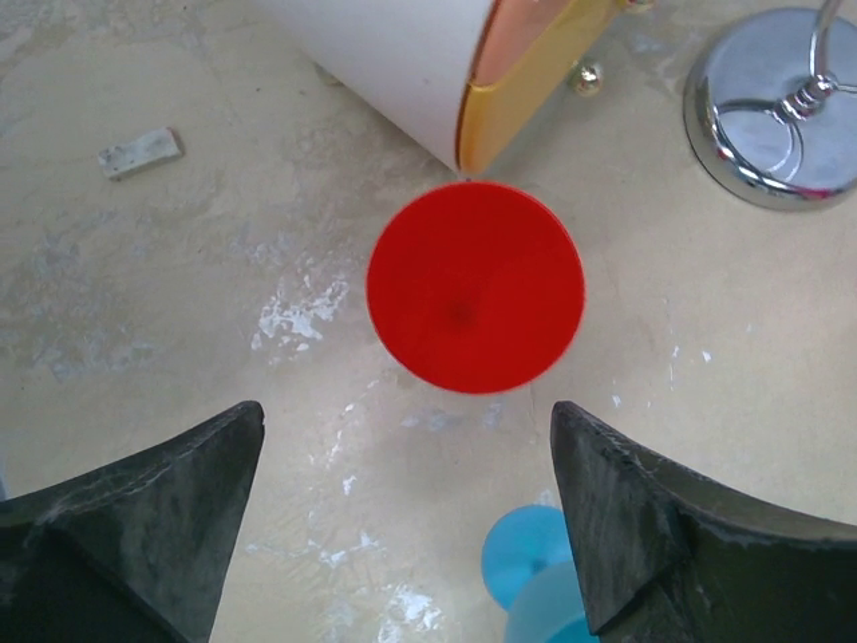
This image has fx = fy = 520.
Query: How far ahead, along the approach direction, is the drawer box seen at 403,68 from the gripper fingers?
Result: 5.5 inches.
